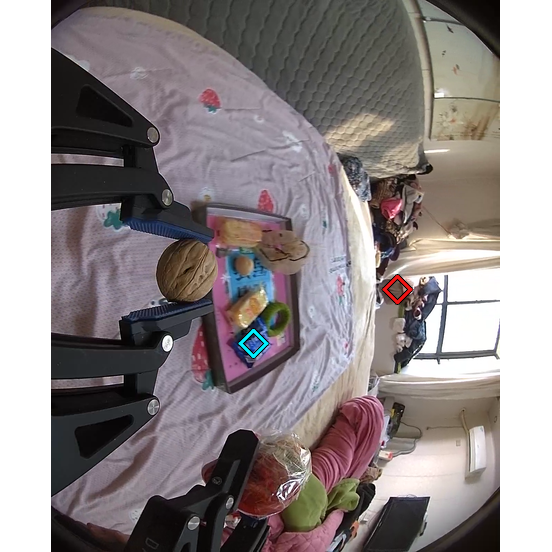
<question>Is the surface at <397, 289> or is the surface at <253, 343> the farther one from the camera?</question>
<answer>The surface at <397, 289>.</answer>
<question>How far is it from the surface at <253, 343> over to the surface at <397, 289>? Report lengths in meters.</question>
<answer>Around 2.511 meters.</answer>
